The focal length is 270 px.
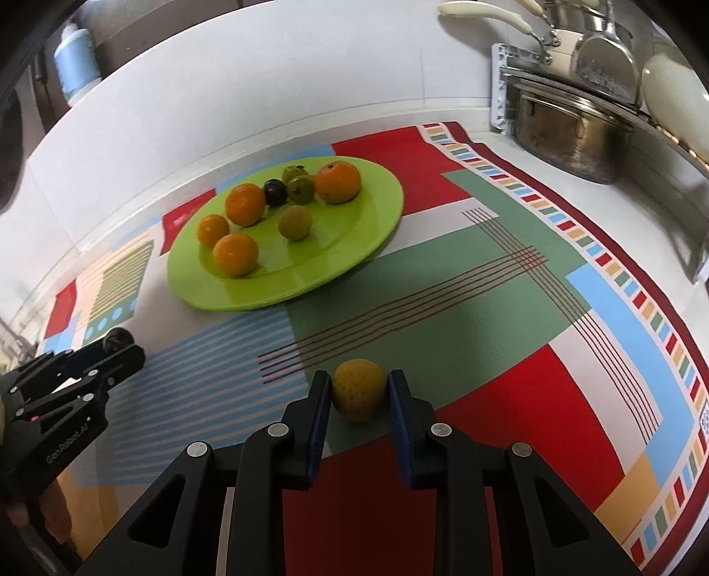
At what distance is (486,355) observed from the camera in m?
0.133

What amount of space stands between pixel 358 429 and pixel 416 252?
124 mm

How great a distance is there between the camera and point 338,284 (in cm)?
17.9

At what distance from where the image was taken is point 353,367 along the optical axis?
0.377 ft

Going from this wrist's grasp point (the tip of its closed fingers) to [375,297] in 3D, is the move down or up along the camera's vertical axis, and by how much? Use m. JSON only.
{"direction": "up", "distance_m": 0.041}

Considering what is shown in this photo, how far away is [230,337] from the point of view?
0.538 ft

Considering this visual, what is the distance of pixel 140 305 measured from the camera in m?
0.203

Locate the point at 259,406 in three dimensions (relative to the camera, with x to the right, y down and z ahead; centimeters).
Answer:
(-5.3, 5.5, 13.3)

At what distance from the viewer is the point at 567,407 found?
10.5cm

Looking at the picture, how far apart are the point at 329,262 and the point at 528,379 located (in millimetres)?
136

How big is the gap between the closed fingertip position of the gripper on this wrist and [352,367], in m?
0.018

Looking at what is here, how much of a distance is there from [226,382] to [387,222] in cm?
14.8

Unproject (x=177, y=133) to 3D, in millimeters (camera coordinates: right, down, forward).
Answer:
(-224, -212, 231)

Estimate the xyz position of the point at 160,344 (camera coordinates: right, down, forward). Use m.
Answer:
(-0.153, 0.030, 0.169)

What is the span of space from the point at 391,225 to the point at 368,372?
0.107 metres

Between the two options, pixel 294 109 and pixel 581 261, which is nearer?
pixel 581 261

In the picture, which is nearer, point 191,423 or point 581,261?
point 191,423

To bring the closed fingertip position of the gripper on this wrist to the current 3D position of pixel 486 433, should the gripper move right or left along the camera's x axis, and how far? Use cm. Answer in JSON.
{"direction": "right", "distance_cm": 5.9}

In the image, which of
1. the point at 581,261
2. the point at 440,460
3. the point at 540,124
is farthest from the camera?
the point at 540,124

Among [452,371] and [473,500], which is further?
[452,371]

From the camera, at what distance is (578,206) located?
208mm

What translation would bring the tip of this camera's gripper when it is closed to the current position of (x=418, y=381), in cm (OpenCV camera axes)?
(2.9, 0.2, 0.1)

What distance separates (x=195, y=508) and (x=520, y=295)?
18.8cm

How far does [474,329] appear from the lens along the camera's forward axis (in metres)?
0.144

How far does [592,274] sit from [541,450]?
14.3 cm

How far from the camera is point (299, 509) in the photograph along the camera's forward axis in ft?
0.320

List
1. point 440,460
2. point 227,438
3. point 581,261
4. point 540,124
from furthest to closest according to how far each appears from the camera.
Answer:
point 540,124, point 581,261, point 227,438, point 440,460
